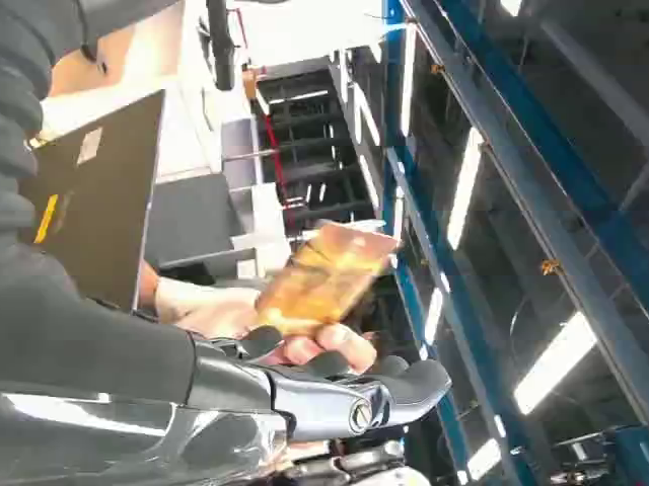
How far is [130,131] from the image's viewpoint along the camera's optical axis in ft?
1.85

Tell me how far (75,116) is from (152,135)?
30.2cm

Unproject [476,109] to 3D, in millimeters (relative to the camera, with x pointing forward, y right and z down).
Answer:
(3441, 1199, -1054)

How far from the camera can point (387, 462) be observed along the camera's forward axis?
2.06 meters

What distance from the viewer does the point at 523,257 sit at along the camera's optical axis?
3.71 metres

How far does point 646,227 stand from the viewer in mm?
2544

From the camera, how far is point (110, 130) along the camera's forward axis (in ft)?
1.92

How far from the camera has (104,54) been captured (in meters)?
1.04

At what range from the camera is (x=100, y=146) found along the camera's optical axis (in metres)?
0.57

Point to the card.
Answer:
(325, 275)

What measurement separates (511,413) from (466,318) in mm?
1018

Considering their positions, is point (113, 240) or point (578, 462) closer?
point (113, 240)

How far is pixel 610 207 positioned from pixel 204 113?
2791mm

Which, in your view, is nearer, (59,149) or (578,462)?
(59,149)

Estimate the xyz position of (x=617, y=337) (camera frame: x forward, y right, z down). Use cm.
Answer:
(222.1, 151.5, 49.0)

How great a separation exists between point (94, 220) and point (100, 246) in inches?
1.88

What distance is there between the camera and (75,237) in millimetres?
471

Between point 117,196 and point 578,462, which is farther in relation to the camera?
point 578,462
